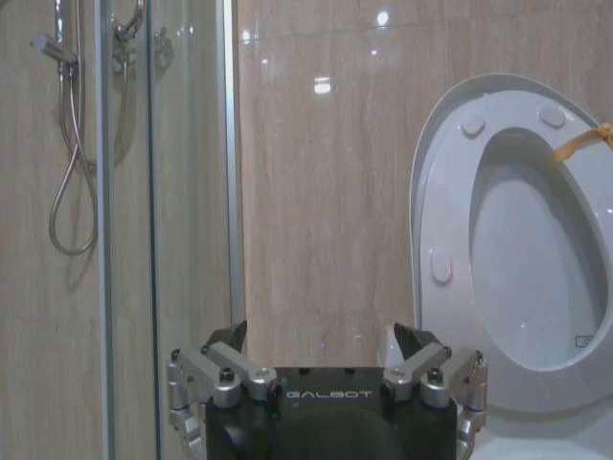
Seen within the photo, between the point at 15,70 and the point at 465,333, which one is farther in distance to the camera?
the point at 15,70

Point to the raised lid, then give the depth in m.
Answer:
[535, 268], 0.555 m

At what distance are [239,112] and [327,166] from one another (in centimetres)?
29.2

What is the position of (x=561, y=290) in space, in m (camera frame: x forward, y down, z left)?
(0.544, 0.078, -0.451)

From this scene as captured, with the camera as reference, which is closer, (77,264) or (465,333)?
(465,333)

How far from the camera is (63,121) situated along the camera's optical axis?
0.91 meters

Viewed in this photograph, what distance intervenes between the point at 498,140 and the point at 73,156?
43.11 inches

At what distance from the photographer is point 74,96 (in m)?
0.91

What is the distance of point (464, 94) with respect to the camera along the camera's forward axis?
0.60m

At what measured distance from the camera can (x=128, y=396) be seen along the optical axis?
462 millimetres

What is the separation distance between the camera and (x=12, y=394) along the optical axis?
35.59 inches

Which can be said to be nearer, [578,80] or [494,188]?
[494,188]

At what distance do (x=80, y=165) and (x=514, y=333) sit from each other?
115.1 cm

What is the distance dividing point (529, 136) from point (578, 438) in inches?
15.26

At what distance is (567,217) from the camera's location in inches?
21.44

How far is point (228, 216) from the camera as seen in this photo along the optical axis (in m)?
0.87

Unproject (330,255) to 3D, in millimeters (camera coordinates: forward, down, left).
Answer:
(874, 48, -61)

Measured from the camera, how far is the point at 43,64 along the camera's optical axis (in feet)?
3.17
